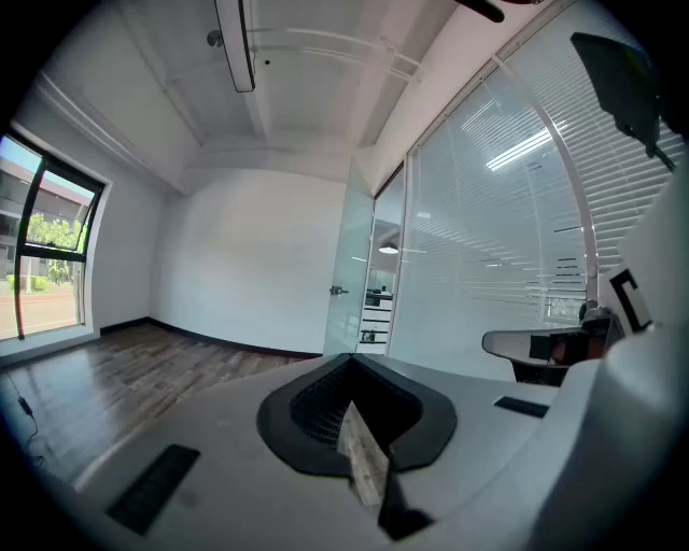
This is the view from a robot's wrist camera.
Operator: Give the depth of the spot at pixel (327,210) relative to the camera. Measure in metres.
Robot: 2.084 metres
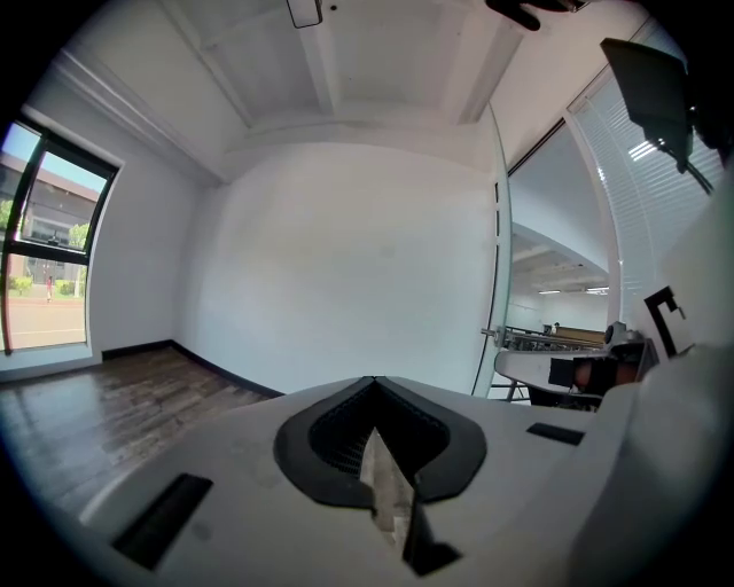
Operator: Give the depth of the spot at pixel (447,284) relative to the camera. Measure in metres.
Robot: 1.300 metres
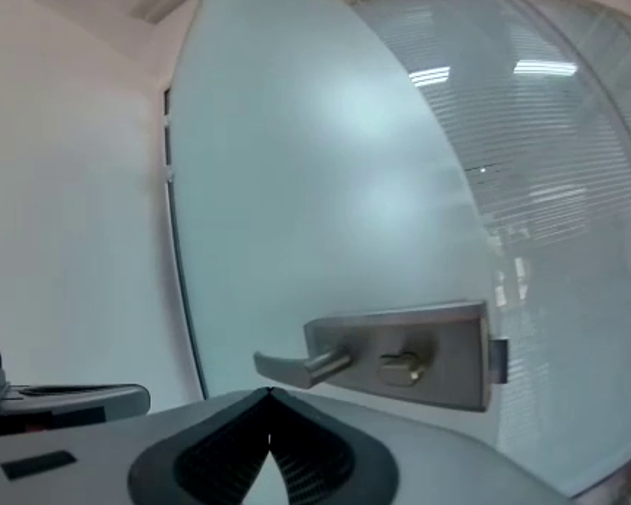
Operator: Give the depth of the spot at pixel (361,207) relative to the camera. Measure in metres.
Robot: 0.642 metres
